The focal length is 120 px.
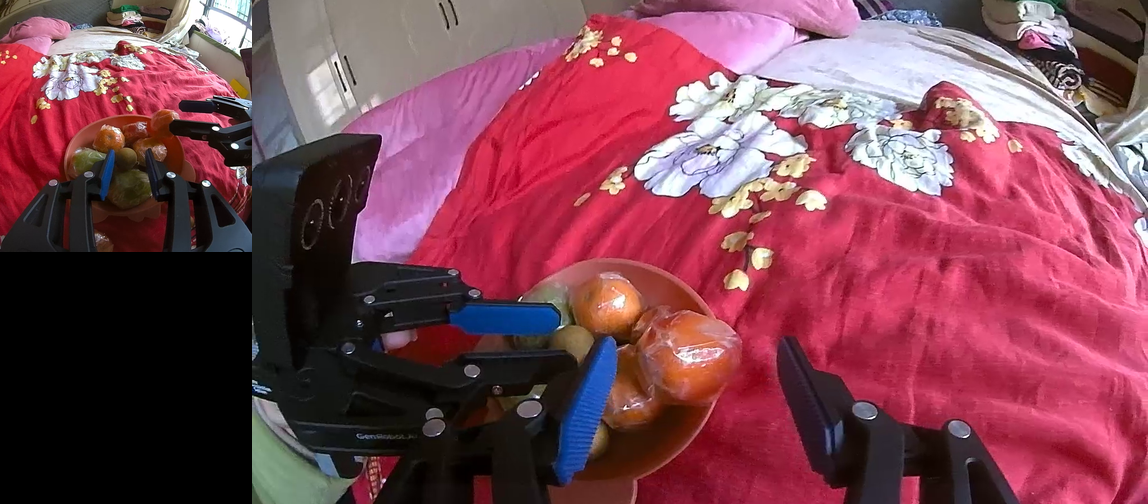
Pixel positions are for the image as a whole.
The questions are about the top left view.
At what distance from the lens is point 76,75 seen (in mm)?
258

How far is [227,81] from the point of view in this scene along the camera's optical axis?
1.049 metres

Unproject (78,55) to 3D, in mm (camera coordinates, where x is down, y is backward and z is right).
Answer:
(-256, -355, -175)

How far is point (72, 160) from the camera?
12.3 centimetres

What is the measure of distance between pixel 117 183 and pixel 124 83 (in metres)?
0.194

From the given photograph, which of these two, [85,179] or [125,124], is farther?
[125,124]

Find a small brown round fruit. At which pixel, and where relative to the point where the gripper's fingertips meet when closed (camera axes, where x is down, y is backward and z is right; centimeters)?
[126, 158], offset (0.3, 0.4, -0.3)

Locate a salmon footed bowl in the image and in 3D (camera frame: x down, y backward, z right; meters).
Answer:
(83, 135), at (0.013, -0.154, -0.058)

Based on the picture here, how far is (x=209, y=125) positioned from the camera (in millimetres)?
94

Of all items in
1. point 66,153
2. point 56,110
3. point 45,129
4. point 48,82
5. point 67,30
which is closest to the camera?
point 66,153

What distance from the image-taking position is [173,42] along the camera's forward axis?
1263 millimetres

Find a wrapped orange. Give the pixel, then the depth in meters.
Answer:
(163,121), 0.132 meters

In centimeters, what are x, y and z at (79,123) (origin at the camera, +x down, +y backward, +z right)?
(-0.4, -17.8, -7.3)

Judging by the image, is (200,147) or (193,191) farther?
(200,147)

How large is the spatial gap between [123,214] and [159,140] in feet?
0.332

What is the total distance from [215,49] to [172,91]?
1.655 meters

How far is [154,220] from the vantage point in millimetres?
108

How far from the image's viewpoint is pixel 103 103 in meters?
0.206

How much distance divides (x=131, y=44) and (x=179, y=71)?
222mm

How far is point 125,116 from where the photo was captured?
0.586 ft
